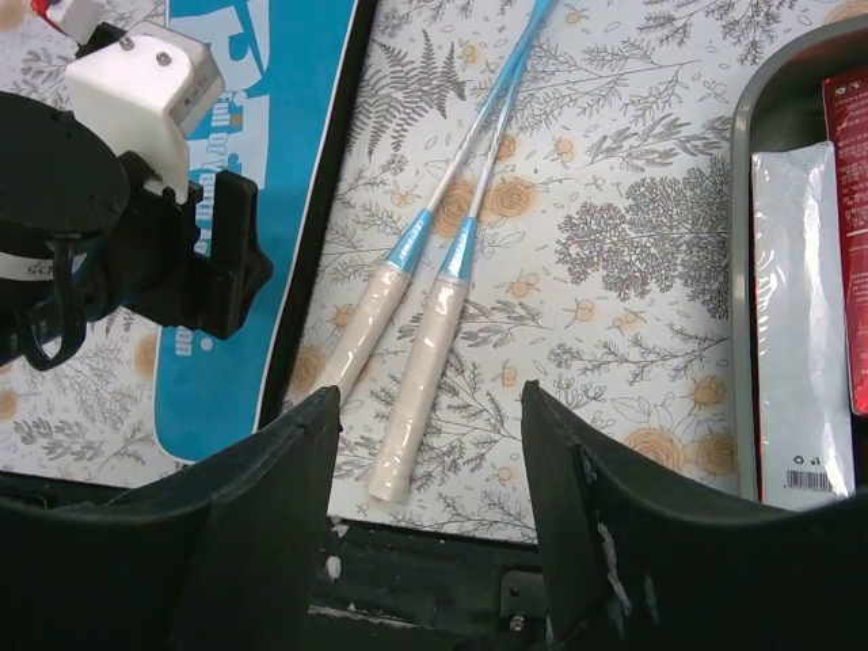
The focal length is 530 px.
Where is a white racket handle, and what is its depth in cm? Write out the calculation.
Pixel: (389, 475)
Opposite edges: (383, 500), (448, 280)
Span in the image = √((448 - 383)² + (500 - 280)²) = 229 px
Physical span ≈ 15.8 cm
Distance = focal length × physical span / span in the image = 530 × 15.8 / 229 = 36.6 cm
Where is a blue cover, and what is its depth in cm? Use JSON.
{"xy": [278, 48], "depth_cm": 43.3}
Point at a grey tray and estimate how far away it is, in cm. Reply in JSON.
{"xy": [779, 109], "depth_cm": 32.2}
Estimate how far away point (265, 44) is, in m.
0.438
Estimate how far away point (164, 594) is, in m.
0.058
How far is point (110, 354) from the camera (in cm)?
47.1
